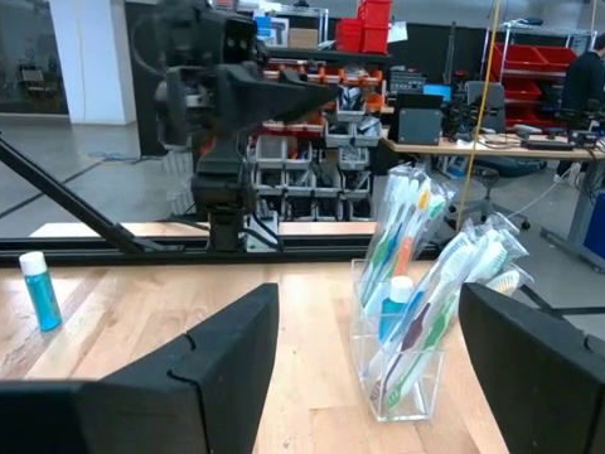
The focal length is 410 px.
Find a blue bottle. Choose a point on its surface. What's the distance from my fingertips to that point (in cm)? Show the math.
Where the fingertips would meet: at (369, 298), depth ≈ 10.9 cm
Blue bottle: at (32, 260), depth ≈ 44.8 cm
Ahead = object depth - fingertip depth = 44.8 - 10.9 = 33.9 cm
Right of the fingertips ≈ -34.1 cm
Down from the fingertips ≈ 1.6 cm
Total distance = √(ahead² + right² + down²) = √(33.9² + (-34.1)² + 1.6²) = 48.1 cm
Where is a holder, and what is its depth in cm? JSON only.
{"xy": [407, 405], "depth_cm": 38.1}
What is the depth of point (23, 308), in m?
0.511
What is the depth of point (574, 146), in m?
2.392
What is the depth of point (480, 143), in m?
2.379
